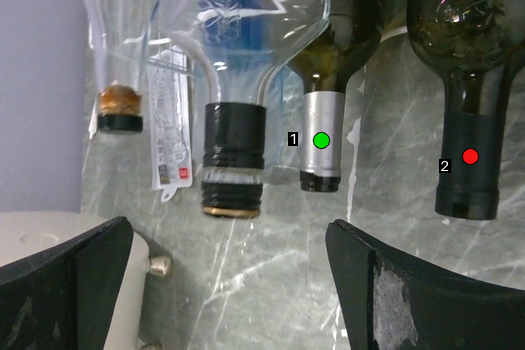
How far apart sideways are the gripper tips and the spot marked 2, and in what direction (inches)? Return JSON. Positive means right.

{"right_in": 5.0}

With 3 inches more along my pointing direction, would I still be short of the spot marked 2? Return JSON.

{"estimate": false}

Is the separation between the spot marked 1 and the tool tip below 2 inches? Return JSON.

{"estimate": false}

